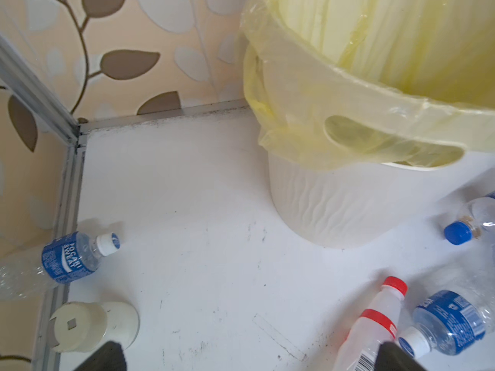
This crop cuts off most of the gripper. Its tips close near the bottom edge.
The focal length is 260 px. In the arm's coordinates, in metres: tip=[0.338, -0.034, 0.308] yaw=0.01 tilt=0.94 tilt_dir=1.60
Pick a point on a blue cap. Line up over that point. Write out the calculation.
Blue cap: pixel (457, 232)
Where the gripper would land: (254, 354)
Gap right in the image ≈ 0.302 m
Gap up in the image ≈ 0.146 m
Image right, in the arm's axes = (cos(yaw), sin(yaw)) = (cos(0.01), sin(0.01)) = (1.000, 0.010)
Image up, in the arm's axes = (-sin(yaw), cos(yaw)) = (-0.010, 1.000)
Move = gap right * image right + gap up * image up = 0.302 * (1.000, 0.010) + 0.146 * (-0.010, 1.000) = (0.301, 0.149) m
Target = tip + move = (0.338, -0.034) + (0.301, 0.149) = (0.639, 0.115) m
Distance to move = sqrt(0.301^2 + 0.149^2) = 0.336 m
Lined up to begin with (within 0.02 m)? 0.336 >= 0.02, so no
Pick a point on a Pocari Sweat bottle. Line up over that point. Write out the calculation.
Pocari Sweat bottle: pixel (32, 271)
Where the gripper would land: (254, 354)
Gap right in the image ≈ -0.335 m
Gap up in the image ≈ 0.110 m
Image right, in the arm's axes = (cos(yaw), sin(yaw)) = (cos(0.01), sin(0.01)) = (1.000, 0.010)
Image up, in the arm's axes = (-sin(yaw), cos(yaw)) = (-0.010, 1.000)
Move = gap right * image right + gap up * image up = -0.335 * (1.000, 0.010) + 0.110 * (-0.010, 1.000) = (-0.336, 0.107) m
Target = tip + move = (0.338, -0.034) + (-0.336, 0.107) = (0.002, 0.073) m
Distance to move = sqrt((-0.336)^2 + 0.107^2) = 0.353 m
Lined up to begin with (within 0.02 m)? 0.353 >= 0.02, so no
